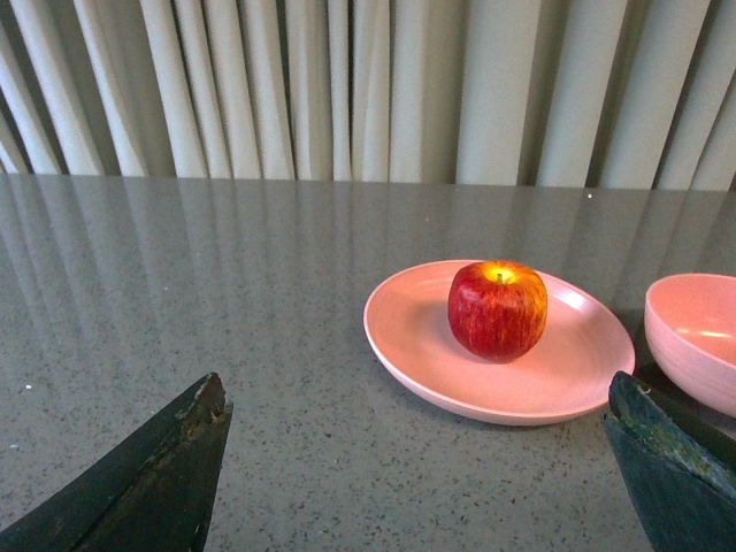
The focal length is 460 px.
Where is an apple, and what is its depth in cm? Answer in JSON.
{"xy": [497, 299], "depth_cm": 30.2}
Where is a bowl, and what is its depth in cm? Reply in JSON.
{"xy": [691, 307], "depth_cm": 35.6}
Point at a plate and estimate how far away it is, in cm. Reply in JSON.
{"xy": [556, 384], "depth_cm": 31.6}
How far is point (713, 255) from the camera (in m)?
0.516
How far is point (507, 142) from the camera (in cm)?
68.9
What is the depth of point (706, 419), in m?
0.295
